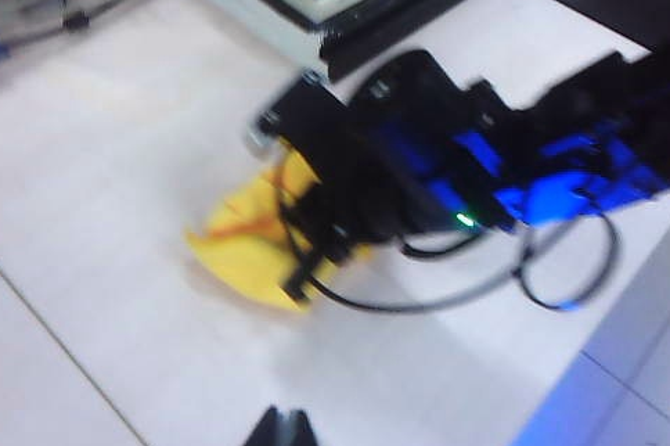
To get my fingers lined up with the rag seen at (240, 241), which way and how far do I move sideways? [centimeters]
7.3 cm left.
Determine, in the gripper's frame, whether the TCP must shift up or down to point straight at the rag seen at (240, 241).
Down.
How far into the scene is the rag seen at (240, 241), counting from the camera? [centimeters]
46.4 cm.
